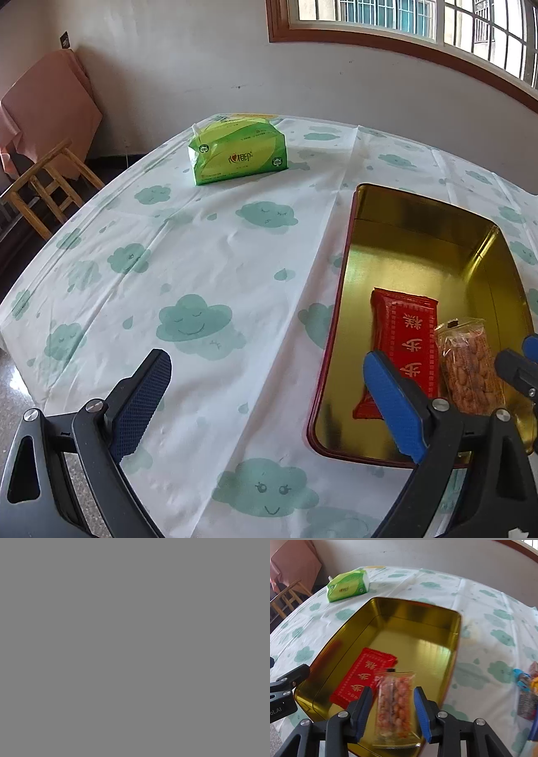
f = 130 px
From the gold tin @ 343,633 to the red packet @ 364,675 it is 0.08m.
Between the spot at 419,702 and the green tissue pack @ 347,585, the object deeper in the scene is the green tissue pack @ 347,585.
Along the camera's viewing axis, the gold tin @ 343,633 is 0.20m out.
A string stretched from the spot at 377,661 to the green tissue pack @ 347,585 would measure 0.29m.
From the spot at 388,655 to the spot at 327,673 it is 0.11m.
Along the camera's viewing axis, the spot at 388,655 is 0.20m out.
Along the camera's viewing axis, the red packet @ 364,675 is 0.18m out.
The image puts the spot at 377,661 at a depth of 0.19m.
